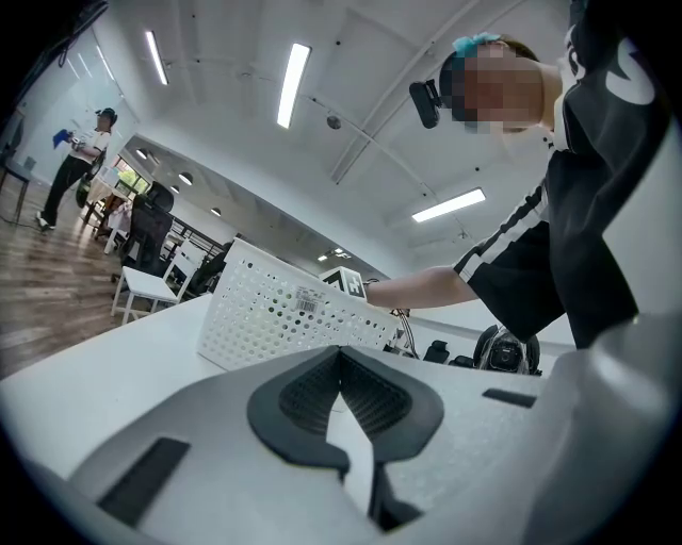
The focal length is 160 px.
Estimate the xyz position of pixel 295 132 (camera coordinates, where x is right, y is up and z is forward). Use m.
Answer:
(-0.856, 2.712, 2.503)

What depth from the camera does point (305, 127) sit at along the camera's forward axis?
7.650 ft

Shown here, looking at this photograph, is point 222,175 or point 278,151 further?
point 278,151

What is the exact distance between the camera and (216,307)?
22.1cm

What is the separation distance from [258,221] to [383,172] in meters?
3.991

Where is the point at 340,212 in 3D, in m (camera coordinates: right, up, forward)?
(0.018, 1.280, 3.372)

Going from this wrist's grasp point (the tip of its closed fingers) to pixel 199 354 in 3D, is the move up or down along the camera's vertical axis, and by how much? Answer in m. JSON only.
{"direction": "down", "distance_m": 0.094}

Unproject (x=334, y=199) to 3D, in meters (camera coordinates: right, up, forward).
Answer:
(-0.121, 1.559, 3.322)

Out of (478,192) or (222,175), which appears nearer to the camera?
(478,192)

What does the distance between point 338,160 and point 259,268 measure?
3410mm

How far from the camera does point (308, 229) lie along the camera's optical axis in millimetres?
3204

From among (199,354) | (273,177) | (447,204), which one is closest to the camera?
(199,354)

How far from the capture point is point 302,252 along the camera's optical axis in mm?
5047

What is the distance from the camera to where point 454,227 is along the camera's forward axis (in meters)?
2.780

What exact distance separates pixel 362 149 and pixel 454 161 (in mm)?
1454

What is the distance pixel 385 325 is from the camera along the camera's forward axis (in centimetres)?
28.7

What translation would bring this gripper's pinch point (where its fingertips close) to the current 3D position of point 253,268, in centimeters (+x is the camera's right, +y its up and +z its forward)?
(-14.7, 5.7, 13.1)

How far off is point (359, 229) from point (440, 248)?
77.75 inches

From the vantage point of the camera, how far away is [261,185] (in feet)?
9.073

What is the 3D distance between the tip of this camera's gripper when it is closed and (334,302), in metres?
0.156

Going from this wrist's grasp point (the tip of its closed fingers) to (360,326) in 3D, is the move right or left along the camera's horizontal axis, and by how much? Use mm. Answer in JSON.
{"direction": "right", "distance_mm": 29}

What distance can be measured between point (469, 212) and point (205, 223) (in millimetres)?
7428

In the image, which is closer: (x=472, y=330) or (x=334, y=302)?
(x=334, y=302)

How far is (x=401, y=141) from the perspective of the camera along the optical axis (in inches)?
76.78

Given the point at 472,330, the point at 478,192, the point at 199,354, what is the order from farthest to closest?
1. the point at 472,330
2. the point at 478,192
3. the point at 199,354

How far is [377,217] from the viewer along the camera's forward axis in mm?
3713

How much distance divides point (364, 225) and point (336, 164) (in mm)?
1457
